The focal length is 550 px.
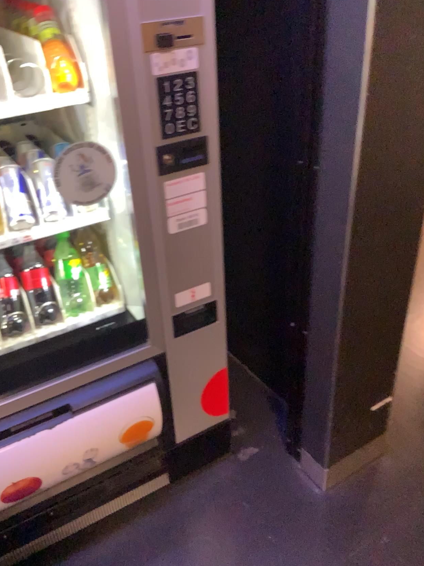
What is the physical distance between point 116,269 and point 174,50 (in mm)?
598

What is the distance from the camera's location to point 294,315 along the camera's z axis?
1679 millimetres

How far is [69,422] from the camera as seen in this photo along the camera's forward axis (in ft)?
4.01

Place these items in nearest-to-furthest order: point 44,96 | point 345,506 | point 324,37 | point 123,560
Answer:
point 324,37 < point 44,96 < point 123,560 < point 345,506

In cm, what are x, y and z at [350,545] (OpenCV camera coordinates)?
(37, 69, 144)

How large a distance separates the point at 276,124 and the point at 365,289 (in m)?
0.51

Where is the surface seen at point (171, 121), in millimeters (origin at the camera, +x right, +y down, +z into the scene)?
(-82, -330, 1120)

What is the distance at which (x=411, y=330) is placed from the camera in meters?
2.21

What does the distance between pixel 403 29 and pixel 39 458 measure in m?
1.14

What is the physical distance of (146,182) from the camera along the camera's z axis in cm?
113

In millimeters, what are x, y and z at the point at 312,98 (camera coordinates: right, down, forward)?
(201, -370, 1098)

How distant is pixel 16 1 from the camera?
1426 mm

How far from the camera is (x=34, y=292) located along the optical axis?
4.51 ft

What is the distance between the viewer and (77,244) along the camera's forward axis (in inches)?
58.4

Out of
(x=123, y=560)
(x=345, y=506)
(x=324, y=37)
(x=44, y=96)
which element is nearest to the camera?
(x=324, y=37)

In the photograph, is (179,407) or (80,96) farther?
(179,407)

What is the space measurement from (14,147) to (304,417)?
45.2 inches

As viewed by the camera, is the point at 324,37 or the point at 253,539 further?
the point at 253,539

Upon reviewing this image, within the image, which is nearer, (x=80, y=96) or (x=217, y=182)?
(x=80, y=96)

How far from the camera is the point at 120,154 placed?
1120 millimetres

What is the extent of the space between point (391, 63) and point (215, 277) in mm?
609

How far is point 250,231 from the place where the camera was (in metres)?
1.76

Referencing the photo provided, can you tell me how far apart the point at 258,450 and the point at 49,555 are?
2.19 ft
